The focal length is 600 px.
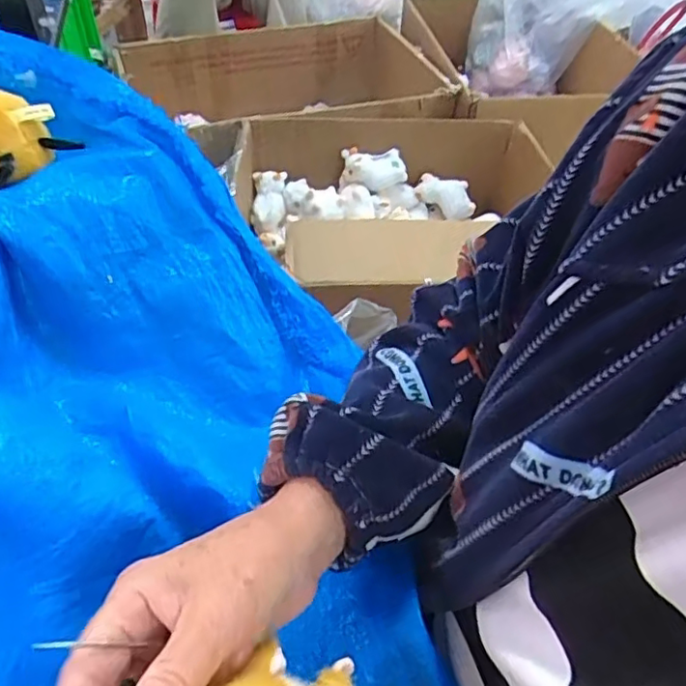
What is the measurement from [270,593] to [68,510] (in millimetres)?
174

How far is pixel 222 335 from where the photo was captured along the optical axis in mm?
532

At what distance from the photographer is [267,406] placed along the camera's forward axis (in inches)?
21.12

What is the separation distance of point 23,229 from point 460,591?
0.401m

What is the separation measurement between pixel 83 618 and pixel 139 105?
425 millimetres

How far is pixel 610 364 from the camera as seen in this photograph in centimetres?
23.6

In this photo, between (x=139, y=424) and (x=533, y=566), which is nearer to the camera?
(x=533, y=566)

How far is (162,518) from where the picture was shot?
0.408 m

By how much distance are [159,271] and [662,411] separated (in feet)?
1.379

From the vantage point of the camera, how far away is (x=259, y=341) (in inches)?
21.60

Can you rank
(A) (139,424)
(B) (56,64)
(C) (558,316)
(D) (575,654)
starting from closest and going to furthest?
(D) (575,654)
(C) (558,316)
(A) (139,424)
(B) (56,64)

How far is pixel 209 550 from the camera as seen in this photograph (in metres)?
0.258

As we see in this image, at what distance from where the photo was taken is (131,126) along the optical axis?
543mm

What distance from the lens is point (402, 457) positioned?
30.2 cm

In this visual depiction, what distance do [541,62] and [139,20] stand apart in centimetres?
119.0

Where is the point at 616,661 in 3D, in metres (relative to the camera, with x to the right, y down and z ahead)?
(0.095, 0.110, 0.207)

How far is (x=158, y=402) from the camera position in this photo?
51.4 cm

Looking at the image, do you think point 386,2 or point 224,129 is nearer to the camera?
point 224,129

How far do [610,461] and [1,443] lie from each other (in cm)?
32.0

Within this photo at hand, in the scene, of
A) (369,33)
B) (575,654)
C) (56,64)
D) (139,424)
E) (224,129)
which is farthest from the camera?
(369,33)

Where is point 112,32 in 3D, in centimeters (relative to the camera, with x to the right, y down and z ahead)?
(-62.6, -84.4, 163.1)

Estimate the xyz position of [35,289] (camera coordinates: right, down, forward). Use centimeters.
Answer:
(-24.2, -4.2, 47.1)

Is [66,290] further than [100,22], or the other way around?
[100,22]
